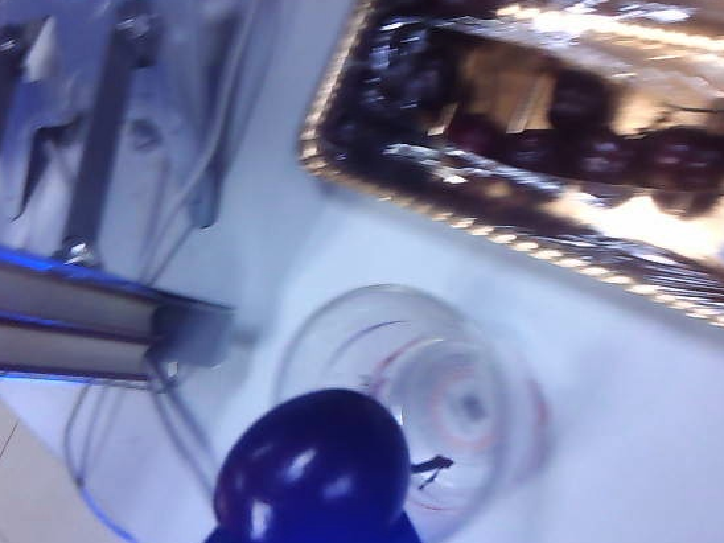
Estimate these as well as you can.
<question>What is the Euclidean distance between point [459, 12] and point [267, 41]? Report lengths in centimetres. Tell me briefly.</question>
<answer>About 13.3 cm.</answer>
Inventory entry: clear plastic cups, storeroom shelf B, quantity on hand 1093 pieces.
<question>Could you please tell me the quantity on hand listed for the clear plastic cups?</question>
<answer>The quantity on hand is listed as 1093 pieces.</answer>
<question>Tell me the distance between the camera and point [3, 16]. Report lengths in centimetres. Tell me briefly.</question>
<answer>41.1 cm, roughly.</answer>
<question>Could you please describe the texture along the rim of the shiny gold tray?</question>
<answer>A beaded, ridged edge</answer>
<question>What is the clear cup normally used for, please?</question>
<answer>Holding drinks</answer>
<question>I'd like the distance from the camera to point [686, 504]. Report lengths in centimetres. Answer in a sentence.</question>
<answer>I'd say 22.0 cm.</answer>
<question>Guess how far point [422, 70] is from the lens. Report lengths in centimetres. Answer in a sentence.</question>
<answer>Point [422, 70] sits about 27.9 cm away.</answer>
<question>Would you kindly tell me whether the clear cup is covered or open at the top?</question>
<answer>The clear cup is open at the top.</answer>
